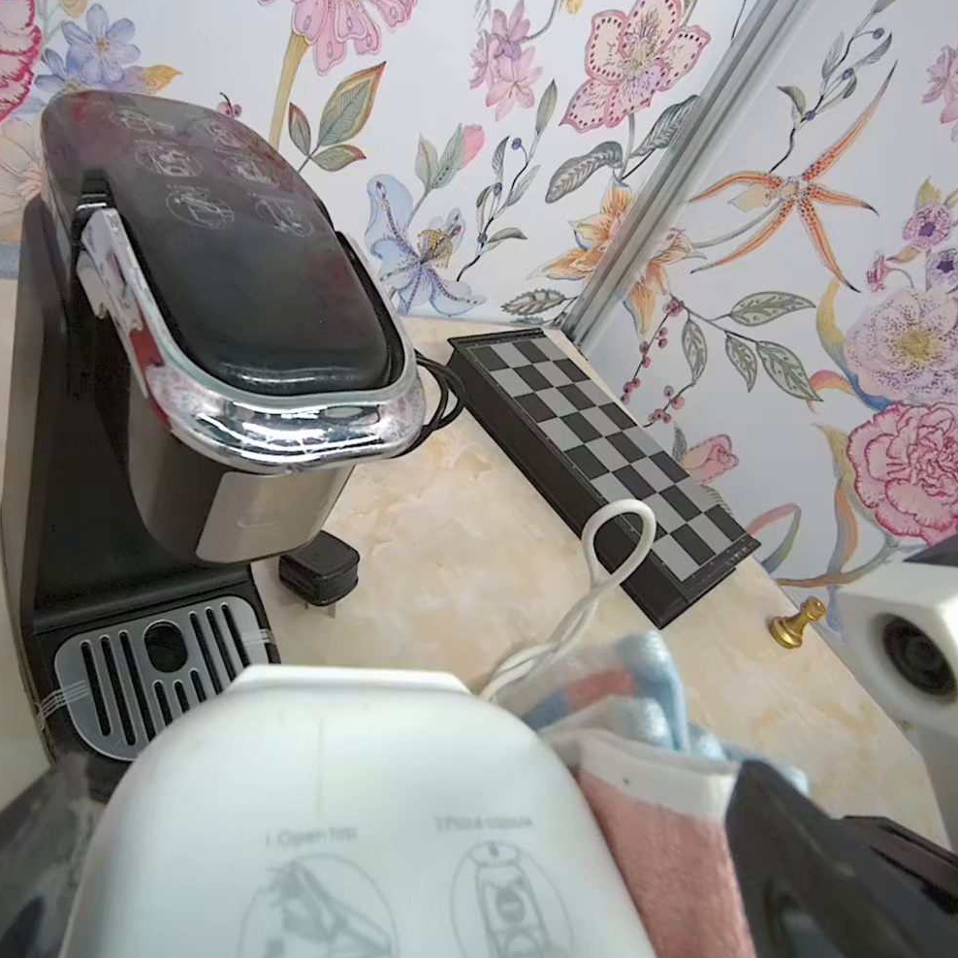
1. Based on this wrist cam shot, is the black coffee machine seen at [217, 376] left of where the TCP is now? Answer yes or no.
yes
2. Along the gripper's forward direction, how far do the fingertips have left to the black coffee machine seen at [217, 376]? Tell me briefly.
Roughly 10.7 cm ahead of the tips.
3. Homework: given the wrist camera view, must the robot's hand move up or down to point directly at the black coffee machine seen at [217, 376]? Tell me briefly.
Camera frame says up.
